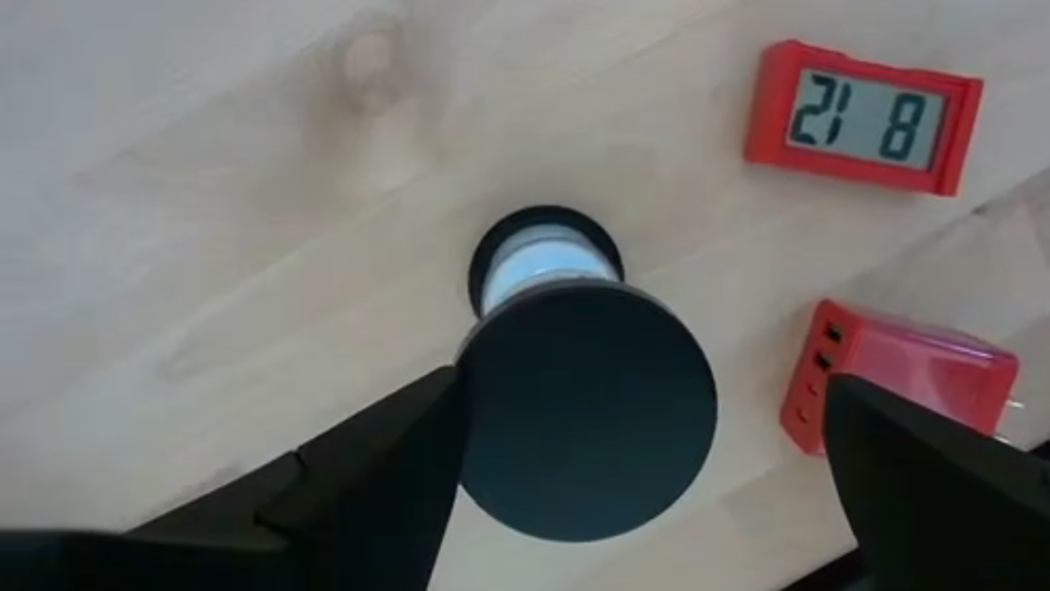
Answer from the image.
Can I get the width of the red clock? [cm] A rough figure will do.
Answer:
Around 3 cm across.
Could you work out the distance between the black cylinder seen at (589,412) and the red clock seen at (866,117)? [cm] A rough figure will do.
Answer:
Around 14 cm, point to point.
The black cylinder and the red clock: which one is nearer to the camera?
Answer:
The black cylinder is the nearer one.
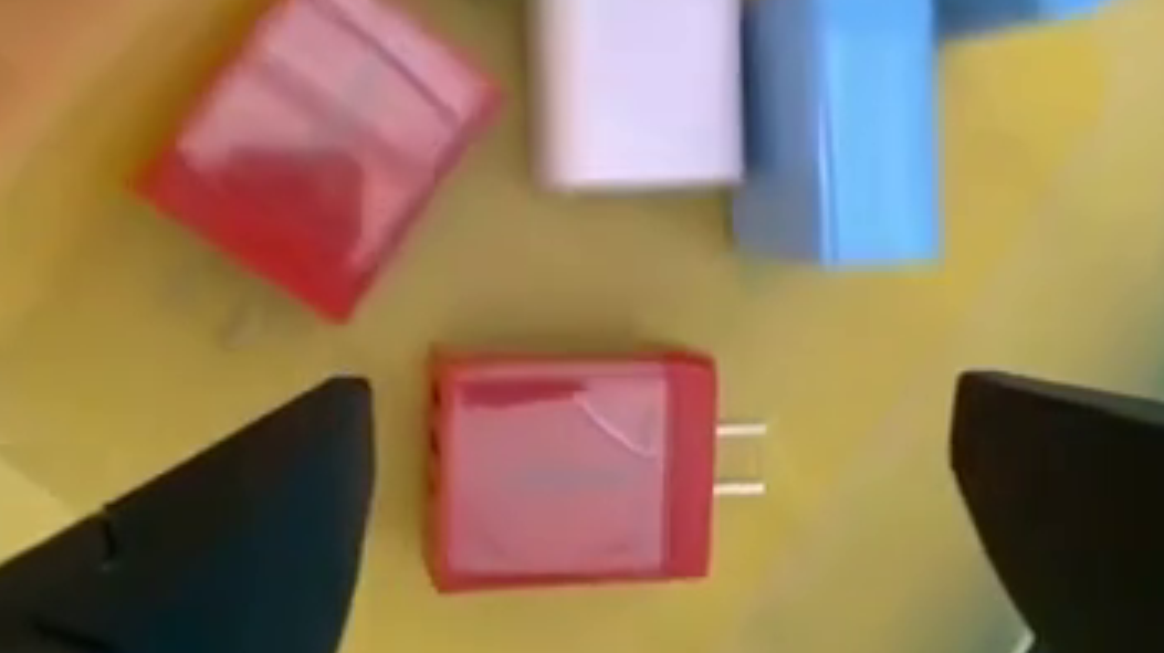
Can I get the width of the red block? [cm] A rough figure will do.
Answer:
Around 6 cm across.
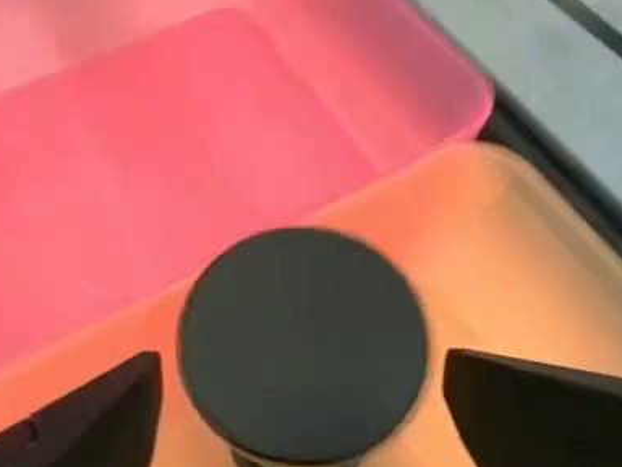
Can I get the width of the black cylinder? [cm] A rough figure will do.
Answer:
Around 5 cm across.
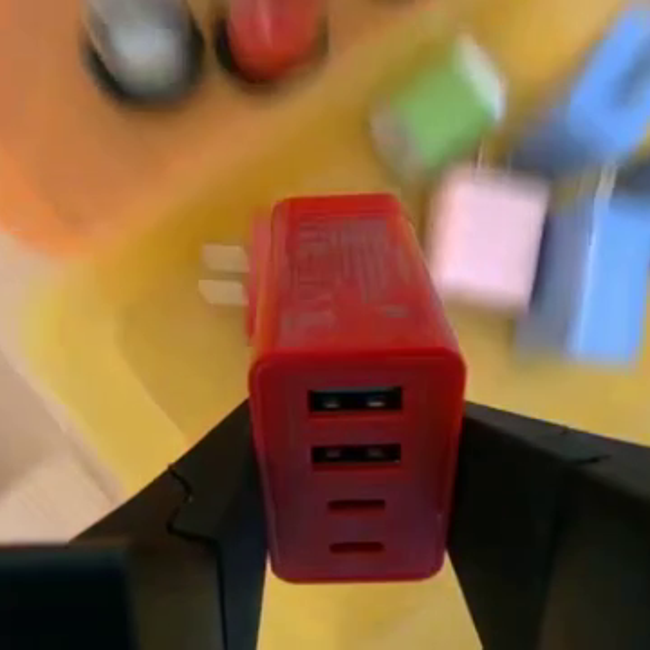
Can I get the width of the red flat block? [cm] A rough figure will do.
Answer:
Around 3 cm across.
